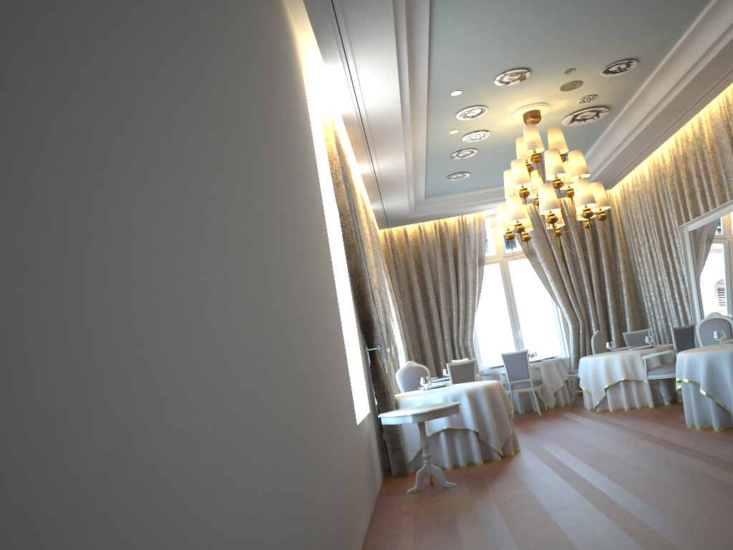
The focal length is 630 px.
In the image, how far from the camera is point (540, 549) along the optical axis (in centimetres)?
386

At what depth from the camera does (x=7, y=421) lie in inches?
38.5

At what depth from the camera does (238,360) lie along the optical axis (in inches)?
89.3

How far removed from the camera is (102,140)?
58.0 inches

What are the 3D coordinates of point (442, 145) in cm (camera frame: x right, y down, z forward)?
(114, -195, 956)

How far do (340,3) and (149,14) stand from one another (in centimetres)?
332

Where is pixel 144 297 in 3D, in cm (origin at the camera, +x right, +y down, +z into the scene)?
(-54, 6, 156)

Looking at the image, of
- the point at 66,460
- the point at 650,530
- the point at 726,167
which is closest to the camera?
the point at 66,460

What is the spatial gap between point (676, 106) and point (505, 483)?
19.3ft

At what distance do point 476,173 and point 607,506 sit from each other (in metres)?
7.68

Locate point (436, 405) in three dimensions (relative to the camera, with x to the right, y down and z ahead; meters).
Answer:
(0.70, 1.30, 6.32)

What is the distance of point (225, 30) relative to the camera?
2.96 metres

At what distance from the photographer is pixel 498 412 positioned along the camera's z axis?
7.32 meters

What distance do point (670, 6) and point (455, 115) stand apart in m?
2.83

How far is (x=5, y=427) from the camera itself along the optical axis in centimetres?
97

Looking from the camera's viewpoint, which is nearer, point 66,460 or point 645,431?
point 66,460

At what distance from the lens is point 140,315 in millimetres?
1517

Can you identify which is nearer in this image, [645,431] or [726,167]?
[645,431]

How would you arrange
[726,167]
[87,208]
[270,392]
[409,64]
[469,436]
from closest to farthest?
[87,208], [270,392], [409,64], [469,436], [726,167]

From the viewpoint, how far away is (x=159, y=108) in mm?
1896

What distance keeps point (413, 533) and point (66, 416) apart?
157 inches

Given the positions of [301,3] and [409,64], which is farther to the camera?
[409,64]

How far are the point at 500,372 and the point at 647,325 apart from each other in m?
3.64
